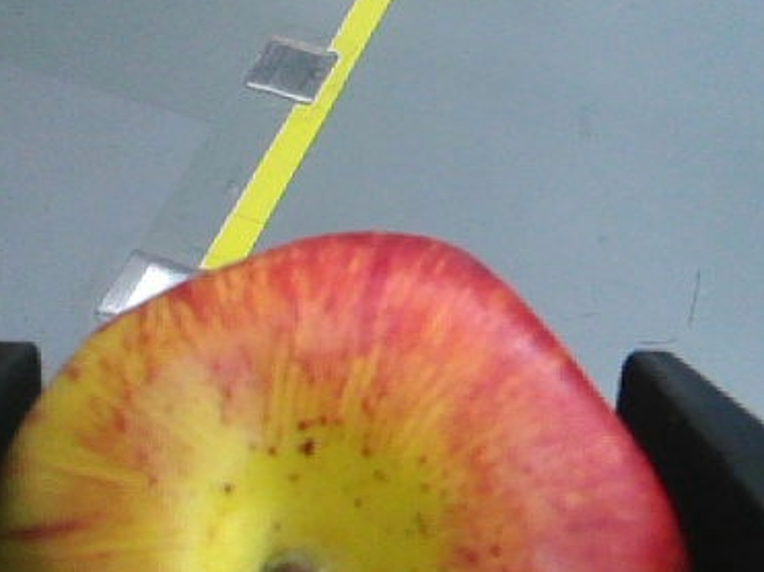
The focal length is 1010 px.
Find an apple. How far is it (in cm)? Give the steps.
Position in the image: (326, 472)
Opposite edges: (5, 462), (647, 462)
Size in the image = 647 - 5 = 642 px
True size: about 6.6 cm
Distance from the camera = focal length * true size / size in the image = 1010 * 6.6 / 642 = 10.4 cm
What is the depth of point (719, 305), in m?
1.304
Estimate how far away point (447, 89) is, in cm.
156.2
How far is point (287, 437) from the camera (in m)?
0.104
